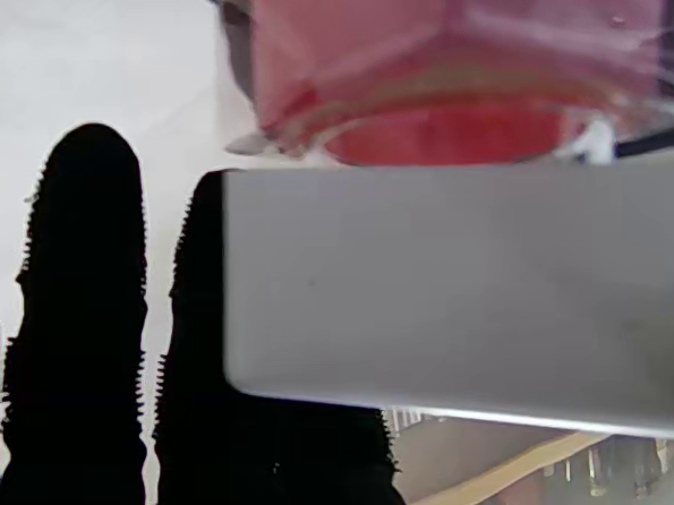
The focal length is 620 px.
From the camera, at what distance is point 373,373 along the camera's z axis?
0.078 metres

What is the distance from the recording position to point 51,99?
1.803 feet

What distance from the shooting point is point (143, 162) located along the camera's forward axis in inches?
23.67

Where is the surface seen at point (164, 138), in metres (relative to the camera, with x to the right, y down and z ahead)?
(-0.175, -0.116, 0.614)

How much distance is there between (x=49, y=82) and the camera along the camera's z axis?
549 mm

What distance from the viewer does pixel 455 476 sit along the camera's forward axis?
78.3 centimetres

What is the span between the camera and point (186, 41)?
63.0 centimetres

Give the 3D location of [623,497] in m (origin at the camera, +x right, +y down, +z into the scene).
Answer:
(0.411, 0.362, 0.989)

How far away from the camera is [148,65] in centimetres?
60.6

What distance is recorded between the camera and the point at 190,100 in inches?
24.86

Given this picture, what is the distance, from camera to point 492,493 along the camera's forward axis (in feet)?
2.671

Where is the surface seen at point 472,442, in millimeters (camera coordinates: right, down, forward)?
(162, 235, 799)
